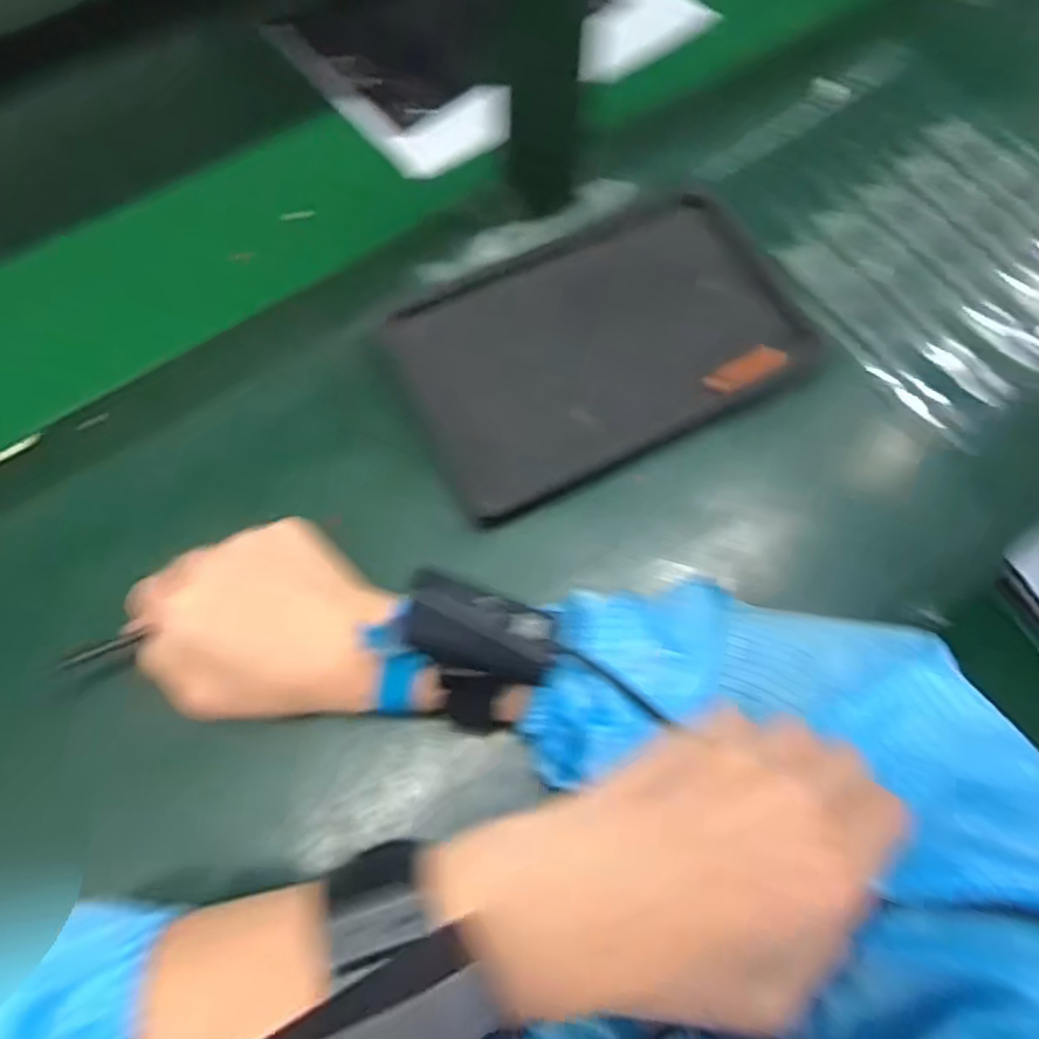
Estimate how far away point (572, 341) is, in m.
0.460
